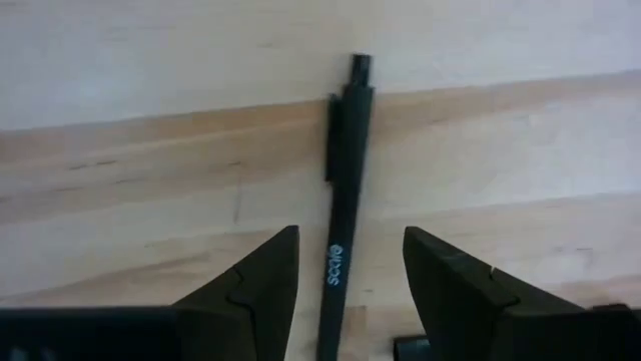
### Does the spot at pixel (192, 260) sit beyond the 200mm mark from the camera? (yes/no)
No

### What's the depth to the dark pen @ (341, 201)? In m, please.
Around 0.11m

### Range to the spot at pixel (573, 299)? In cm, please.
Around 15cm

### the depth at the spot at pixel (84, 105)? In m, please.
Around 0.10m

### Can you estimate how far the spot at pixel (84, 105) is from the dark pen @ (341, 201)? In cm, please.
Around 9cm

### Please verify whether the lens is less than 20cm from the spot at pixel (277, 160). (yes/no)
Yes

